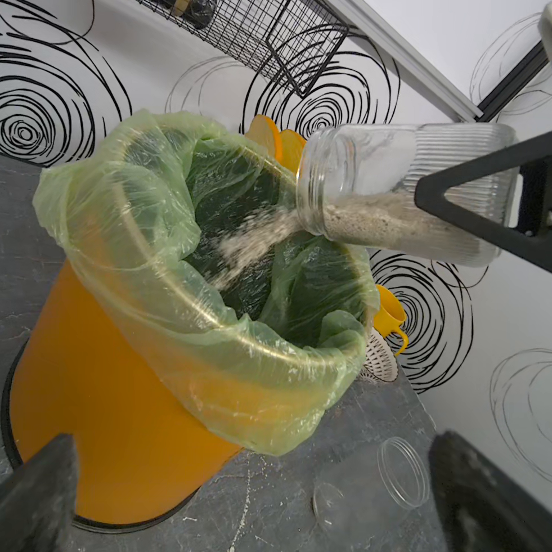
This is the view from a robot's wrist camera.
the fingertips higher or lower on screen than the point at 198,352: lower
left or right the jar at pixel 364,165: right
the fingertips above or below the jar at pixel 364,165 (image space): below
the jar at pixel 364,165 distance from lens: 24.3 cm
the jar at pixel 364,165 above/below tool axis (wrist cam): up: 1.4 cm
